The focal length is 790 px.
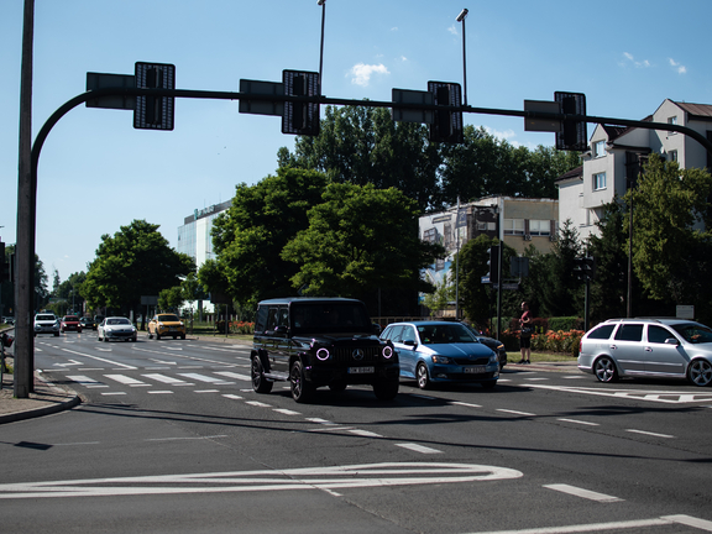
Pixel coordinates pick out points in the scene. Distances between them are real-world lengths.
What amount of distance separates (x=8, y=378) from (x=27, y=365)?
4.19 metres

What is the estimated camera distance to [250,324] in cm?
6360

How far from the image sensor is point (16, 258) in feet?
47.8

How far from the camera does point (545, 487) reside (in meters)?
7.06

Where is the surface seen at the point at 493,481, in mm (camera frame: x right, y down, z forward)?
(1271, 1979, 7346)

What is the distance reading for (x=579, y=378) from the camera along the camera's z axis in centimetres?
2081

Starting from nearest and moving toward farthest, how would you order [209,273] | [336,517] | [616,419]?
1. [336,517]
2. [616,419]
3. [209,273]

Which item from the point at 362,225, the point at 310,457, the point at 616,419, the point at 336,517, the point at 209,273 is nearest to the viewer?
the point at 336,517

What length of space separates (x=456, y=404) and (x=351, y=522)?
28.5ft

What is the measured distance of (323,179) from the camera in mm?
61788

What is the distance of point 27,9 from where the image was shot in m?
14.7

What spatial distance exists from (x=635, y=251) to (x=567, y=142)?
29751 millimetres

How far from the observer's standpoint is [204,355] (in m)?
34.3

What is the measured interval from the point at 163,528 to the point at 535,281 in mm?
51573

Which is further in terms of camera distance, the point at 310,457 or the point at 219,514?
the point at 310,457

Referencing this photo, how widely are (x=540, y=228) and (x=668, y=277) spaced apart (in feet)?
111

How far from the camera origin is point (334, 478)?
751 cm

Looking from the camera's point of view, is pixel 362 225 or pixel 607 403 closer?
pixel 607 403

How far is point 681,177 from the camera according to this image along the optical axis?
4433 centimetres

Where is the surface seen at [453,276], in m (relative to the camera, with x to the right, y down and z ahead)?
(8.45, 0.81, 69.28)

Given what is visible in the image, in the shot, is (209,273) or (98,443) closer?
(98,443)

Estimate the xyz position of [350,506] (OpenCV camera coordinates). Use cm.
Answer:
(-4, 192, 639)

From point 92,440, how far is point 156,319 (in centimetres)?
4972
